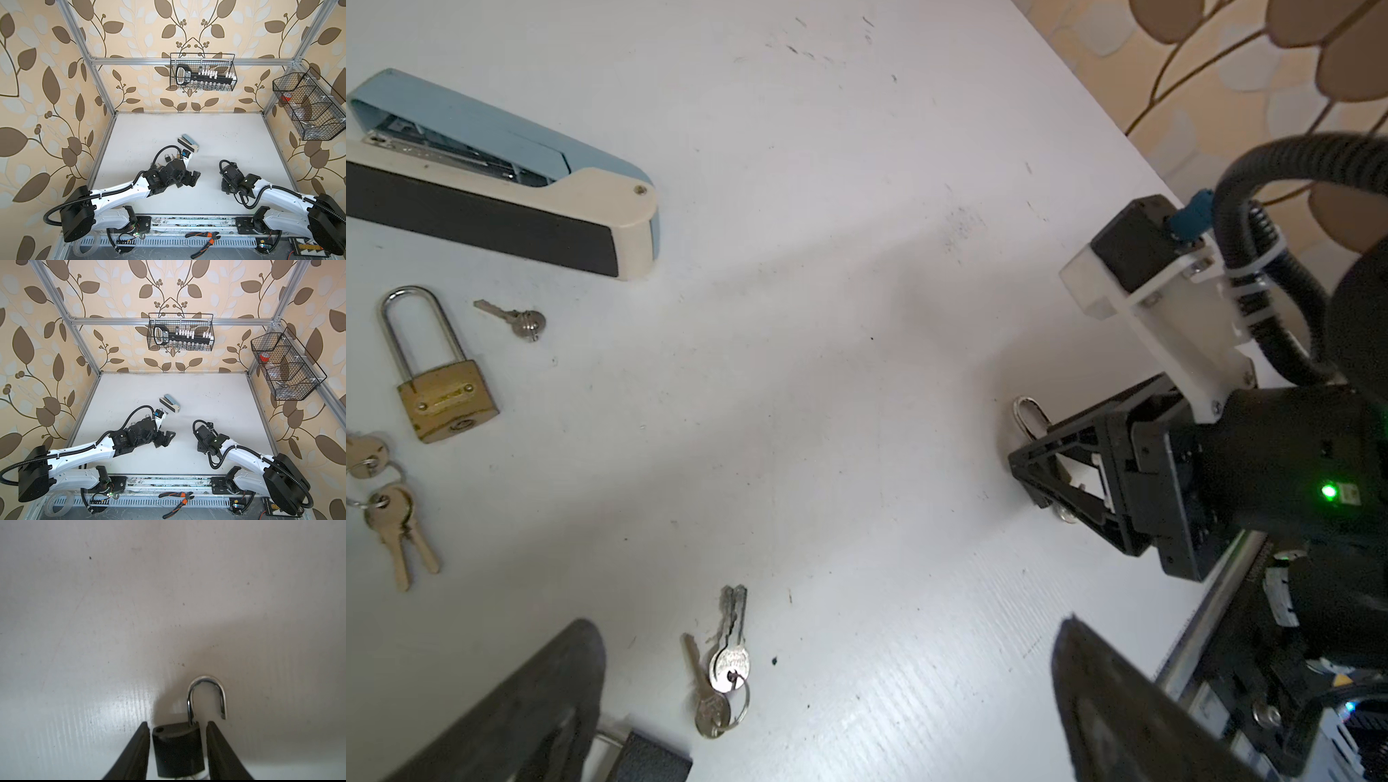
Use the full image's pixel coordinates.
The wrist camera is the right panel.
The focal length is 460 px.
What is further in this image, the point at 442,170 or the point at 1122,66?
the point at 1122,66

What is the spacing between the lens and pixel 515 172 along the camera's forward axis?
0.211 metres

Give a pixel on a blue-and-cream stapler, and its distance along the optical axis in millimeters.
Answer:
(474, 184), 195 millimeters

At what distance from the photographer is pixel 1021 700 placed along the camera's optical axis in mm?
249

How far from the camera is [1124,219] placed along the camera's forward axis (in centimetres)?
20.7

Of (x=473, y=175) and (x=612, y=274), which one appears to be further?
(x=612, y=274)

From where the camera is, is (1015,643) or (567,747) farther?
(1015,643)

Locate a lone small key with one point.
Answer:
(513, 318)

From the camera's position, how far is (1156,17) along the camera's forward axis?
514 mm

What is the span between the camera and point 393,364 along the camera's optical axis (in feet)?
0.629

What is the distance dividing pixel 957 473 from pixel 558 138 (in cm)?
28.1

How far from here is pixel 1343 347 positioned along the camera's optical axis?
129 mm

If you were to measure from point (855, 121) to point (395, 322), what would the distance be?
0.321m

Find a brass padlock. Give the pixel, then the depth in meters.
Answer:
(444, 396), 0.186 meters

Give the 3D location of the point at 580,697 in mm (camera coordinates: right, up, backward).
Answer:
(-54, -54, -82)

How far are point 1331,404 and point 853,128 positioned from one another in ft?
1.067

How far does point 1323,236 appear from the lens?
495mm

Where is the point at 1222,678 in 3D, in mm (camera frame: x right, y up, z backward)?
(211, -161, -293)

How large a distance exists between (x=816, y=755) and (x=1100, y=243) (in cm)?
25.1

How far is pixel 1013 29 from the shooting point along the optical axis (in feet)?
1.682
